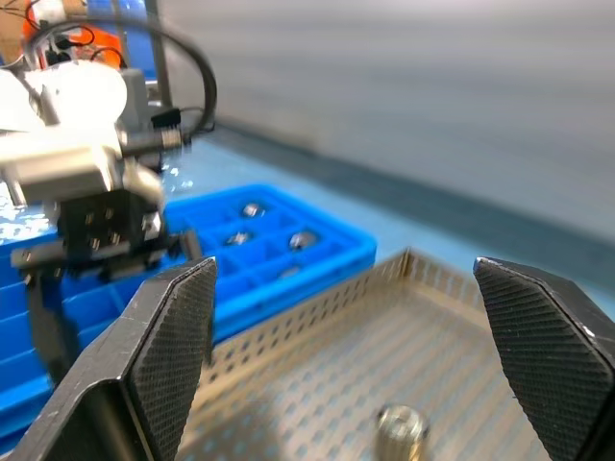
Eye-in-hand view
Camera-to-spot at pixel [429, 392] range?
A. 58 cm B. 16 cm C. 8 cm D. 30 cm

D

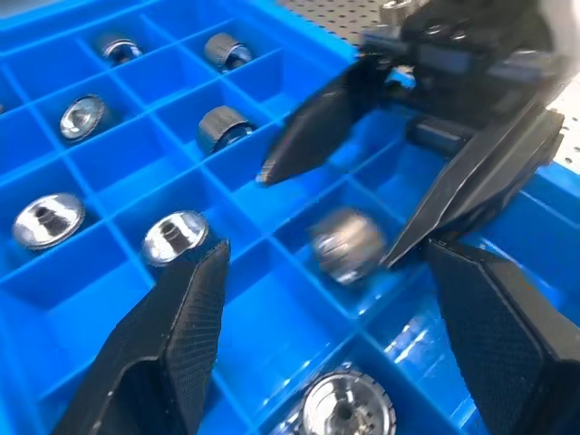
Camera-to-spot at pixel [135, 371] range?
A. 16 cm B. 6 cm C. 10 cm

B

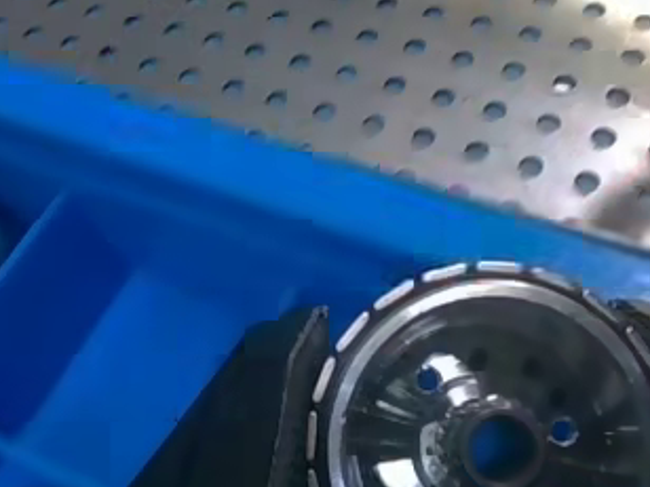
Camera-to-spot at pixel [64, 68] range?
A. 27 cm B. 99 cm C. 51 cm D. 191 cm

A

